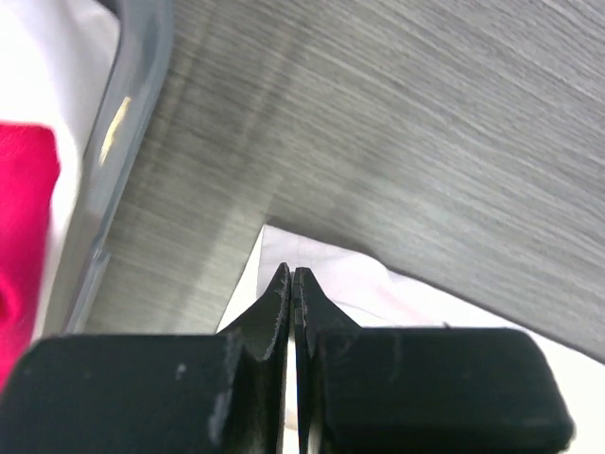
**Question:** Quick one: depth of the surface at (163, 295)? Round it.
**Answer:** Approx. 8 in.

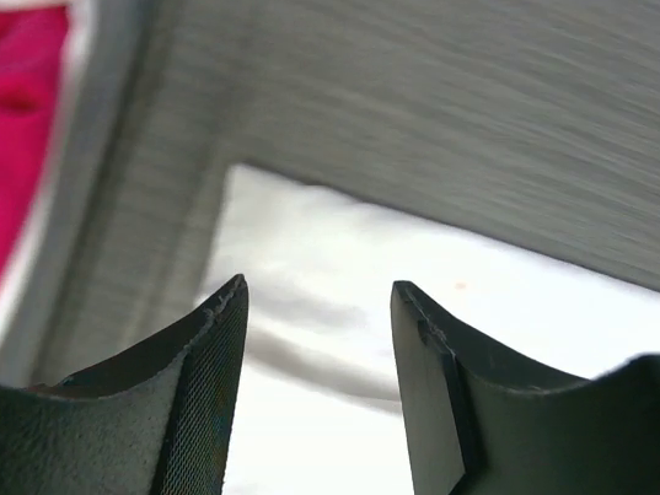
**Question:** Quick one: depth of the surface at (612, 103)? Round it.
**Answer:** Approx. 11 in.

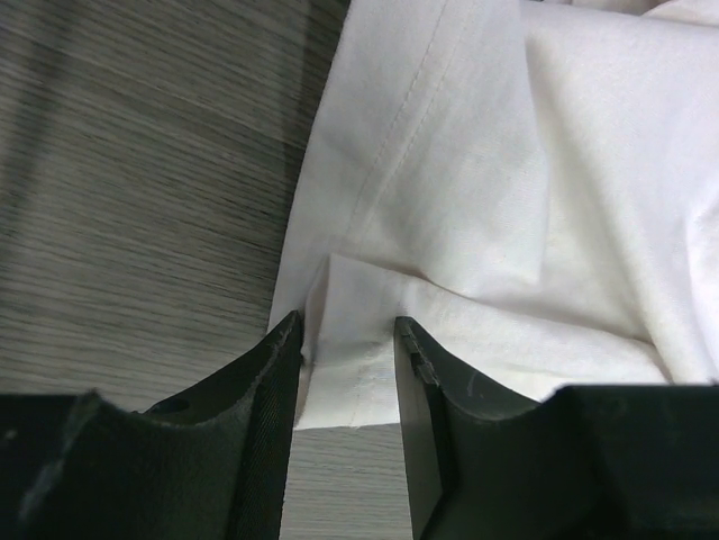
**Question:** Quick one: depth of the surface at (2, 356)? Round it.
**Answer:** Approx. 5 in.

